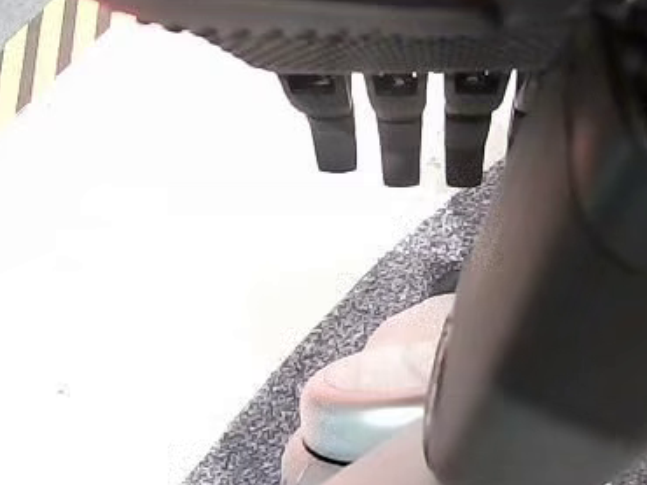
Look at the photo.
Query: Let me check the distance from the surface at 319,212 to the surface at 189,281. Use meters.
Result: about 0.142 m
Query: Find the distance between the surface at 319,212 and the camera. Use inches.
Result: about 20.3 in
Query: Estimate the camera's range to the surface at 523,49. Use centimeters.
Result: about 6.1 cm
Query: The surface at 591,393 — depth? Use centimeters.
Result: about 6.2 cm
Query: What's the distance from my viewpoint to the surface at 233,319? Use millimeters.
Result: about 532 mm
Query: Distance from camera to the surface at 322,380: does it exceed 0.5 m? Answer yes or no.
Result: no
